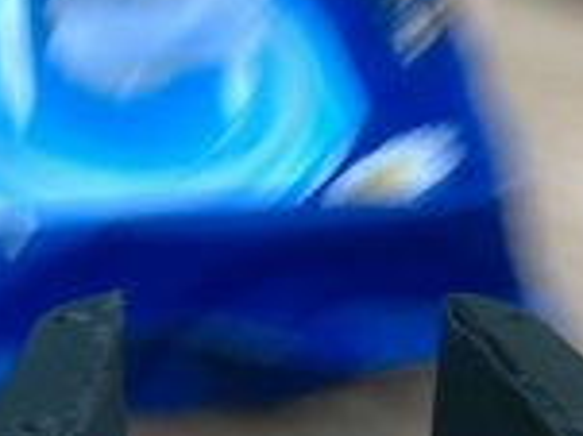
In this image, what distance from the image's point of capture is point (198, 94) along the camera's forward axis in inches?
7.93

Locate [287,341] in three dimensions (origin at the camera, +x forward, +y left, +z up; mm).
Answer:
(143, 1, -21)

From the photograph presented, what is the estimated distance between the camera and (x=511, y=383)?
0.081 m

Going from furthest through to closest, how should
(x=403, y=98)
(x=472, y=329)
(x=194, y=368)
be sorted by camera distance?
(x=403, y=98), (x=194, y=368), (x=472, y=329)

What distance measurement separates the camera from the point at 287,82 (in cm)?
20.4

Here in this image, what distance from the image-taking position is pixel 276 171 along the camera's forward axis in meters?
0.189

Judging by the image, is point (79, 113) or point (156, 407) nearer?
point (156, 407)

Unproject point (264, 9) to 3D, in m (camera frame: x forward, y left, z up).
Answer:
(0.216, 0.007, 0.051)

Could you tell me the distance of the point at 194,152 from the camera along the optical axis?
7.56 inches

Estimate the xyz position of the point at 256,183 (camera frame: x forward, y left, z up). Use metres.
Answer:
(0.187, 0.008, 0.007)

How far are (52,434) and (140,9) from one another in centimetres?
16.0

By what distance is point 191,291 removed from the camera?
0.465 feet

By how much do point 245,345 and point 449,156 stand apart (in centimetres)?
5.9

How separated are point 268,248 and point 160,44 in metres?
0.086

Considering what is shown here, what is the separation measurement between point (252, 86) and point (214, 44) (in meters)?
0.016

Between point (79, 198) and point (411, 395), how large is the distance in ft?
0.271

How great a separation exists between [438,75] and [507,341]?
0.110 m

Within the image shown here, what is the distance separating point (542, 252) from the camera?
17.3 cm

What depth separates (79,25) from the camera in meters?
0.207

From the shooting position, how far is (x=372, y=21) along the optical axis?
8.11 inches

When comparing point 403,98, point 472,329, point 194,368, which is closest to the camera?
point 472,329

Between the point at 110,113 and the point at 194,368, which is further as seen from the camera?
the point at 110,113

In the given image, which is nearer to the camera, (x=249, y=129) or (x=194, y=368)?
(x=194, y=368)
